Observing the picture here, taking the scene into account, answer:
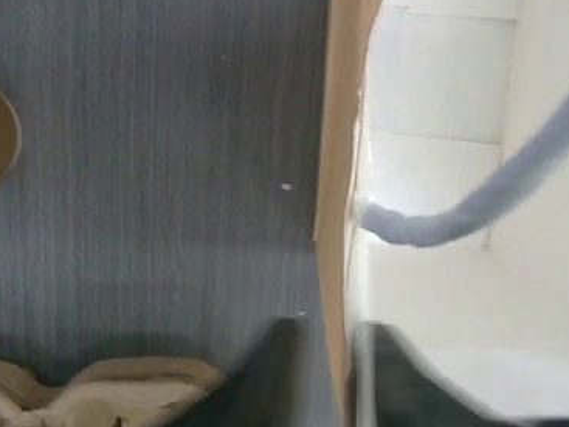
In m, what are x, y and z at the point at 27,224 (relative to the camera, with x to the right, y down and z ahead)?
(-0.152, 0.007, 0.376)

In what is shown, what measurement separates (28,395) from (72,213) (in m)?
0.106

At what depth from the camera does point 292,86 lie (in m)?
0.365

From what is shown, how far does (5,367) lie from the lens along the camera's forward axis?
343 mm

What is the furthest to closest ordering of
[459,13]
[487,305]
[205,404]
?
[459,13]
[487,305]
[205,404]

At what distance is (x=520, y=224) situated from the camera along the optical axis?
0.330 metres

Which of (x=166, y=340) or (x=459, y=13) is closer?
(x=459, y=13)

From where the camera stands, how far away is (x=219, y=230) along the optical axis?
1.240 ft

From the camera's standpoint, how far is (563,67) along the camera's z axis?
0.976 feet

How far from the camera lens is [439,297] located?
337mm

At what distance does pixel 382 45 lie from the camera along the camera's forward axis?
1.175 ft

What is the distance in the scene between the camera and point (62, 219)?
1.234ft

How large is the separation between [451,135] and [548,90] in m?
0.068

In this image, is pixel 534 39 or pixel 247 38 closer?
pixel 534 39

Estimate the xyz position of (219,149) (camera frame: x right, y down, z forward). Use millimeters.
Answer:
(-38, -37, 370)

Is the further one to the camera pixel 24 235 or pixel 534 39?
pixel 24 235

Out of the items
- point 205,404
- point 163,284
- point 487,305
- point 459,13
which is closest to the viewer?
point 205,404

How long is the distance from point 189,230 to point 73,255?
71mm

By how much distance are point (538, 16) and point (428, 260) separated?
5.95 inches

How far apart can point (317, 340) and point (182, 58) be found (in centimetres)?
19.0

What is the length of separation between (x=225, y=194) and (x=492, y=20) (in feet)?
0.619

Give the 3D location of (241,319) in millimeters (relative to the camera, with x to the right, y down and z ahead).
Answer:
(-27, 67, 387)

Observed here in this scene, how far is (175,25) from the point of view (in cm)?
36.0
